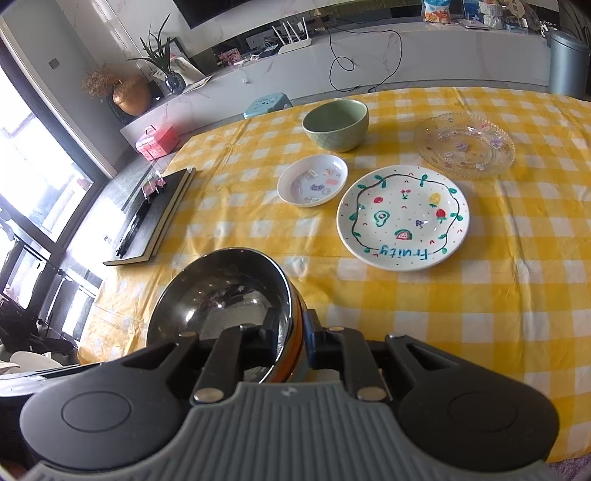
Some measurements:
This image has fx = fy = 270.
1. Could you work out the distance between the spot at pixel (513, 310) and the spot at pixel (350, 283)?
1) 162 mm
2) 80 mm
1
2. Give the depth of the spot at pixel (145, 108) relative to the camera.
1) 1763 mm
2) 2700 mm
1
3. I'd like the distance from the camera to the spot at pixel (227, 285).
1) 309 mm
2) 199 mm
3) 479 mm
2
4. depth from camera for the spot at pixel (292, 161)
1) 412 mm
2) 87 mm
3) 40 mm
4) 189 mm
1
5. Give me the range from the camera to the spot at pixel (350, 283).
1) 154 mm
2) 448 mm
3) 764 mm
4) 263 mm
4
